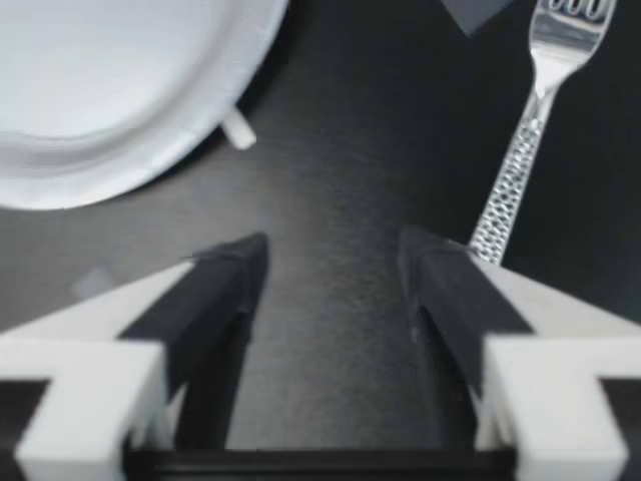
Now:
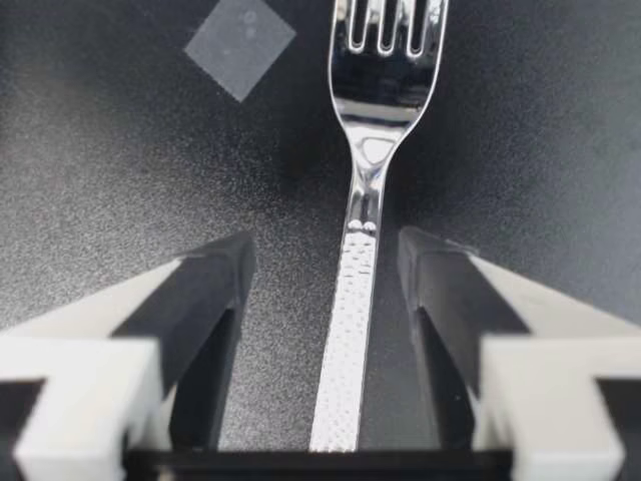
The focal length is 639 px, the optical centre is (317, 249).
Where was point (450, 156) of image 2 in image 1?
[596, 79]
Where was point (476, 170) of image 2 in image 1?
[612, 92]
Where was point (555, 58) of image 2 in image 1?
out of view
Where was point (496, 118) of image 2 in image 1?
[633, 57]
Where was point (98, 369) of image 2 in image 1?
on the gripper
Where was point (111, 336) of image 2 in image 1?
on the gripper
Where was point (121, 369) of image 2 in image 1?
on the gripper
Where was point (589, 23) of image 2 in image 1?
out of view
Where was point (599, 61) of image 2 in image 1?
out of view
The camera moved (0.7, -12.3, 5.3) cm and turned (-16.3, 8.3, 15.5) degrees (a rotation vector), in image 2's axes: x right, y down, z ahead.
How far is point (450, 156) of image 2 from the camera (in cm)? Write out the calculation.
In image 1: (596, 79)
Lens distortion: small
Without the rotation = (596, 79) rotated by (16.3, -8.3, -15.5) degrees = (438, -188)
Disparity in y = -188 - 156 = -344 px
Pixels from centre = -188 - 249 = -437 px
Depth = (focal length * move down - pixels from centre * move ahead) / disparity = (639 * (-12.3) - (-437) * 5.3) / (-344) = (-7859.7 - (-2316.1)) / (-344) = -5543.6 / (-344) = 16.1 cm
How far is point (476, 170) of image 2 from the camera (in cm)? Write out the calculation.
In image 1: (612, 92)
Lens distortion: small
Without the rotation = (612, 92) rotated by (16.3, -8.3, -15.5) degrees = (457, -176)
Disparity in y = -176 - 170 = -346 px
Pixels from centre = -176 - 249 = -425 px
Depth = (focal length * move down - pixels from centre * move ahead) / disparity = (639 * (-12.3) - (-425) * 5.3) / (-346) = (-7859.7 - (-2252.5)) / (-346) = -5607.2 / (-346) = 16.2 cm
